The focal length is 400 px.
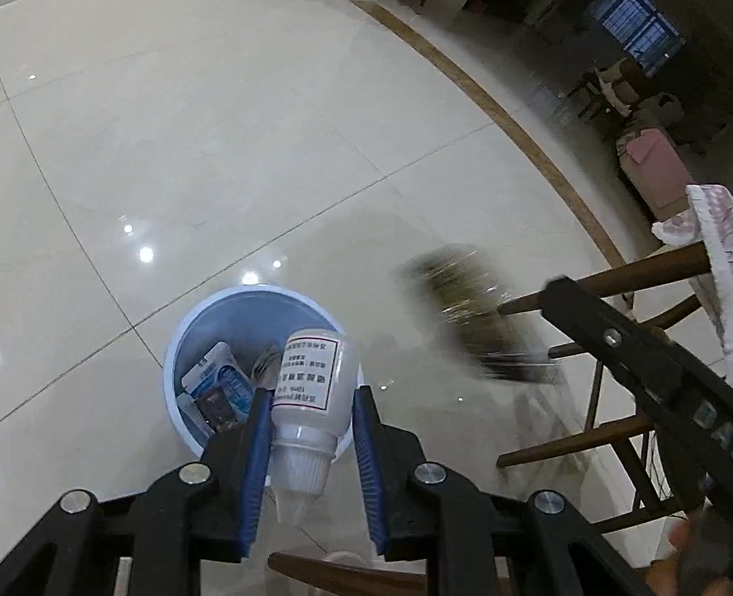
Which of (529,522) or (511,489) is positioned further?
(511,489)

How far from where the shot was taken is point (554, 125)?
230.1cm

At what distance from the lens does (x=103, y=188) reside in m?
0.686

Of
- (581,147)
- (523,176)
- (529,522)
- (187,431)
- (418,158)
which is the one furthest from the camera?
(581,147)

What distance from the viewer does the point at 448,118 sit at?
1498 millimetres

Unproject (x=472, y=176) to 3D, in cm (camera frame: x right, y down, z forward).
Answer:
(39.6, -44.1, 137.2)

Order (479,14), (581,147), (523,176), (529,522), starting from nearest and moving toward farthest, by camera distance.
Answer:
(529,522), (523,176), (581,147), (479,14)

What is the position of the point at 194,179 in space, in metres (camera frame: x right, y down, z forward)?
(-0.381, -0.269, 0.805)

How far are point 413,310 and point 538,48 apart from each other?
448.1cm

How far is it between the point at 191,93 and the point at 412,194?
0.700 meters

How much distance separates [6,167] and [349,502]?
1040 millimetres

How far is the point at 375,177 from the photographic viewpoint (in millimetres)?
1093

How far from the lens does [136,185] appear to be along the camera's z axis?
728mm

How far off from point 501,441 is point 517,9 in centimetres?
493.7

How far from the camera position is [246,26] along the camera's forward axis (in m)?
1.197

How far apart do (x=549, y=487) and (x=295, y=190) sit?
1051 millimetres

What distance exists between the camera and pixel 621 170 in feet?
9.057

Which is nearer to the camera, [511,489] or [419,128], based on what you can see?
[511,489]

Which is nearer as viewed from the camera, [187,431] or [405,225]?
[187,431]

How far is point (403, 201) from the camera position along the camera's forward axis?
3.629 feet

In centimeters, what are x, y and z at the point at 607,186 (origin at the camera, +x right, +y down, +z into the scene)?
(172.6, -77.0, 235.3)

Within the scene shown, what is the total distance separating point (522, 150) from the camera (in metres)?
1.743

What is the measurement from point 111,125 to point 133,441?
0.741 m
